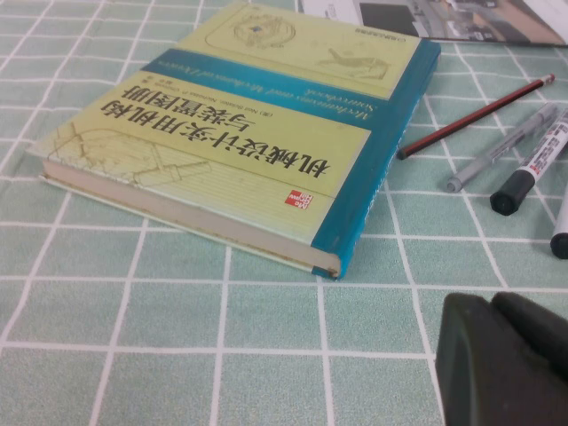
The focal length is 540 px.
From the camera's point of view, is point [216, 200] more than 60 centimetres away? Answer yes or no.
no

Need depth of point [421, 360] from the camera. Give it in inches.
9.6 inches

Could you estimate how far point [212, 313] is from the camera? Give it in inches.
10.3 inches

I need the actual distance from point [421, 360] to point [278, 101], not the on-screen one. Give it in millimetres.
201 millimetres

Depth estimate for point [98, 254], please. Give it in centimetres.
29.1 centimetres

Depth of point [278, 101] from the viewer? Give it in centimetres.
36.7 centimetres

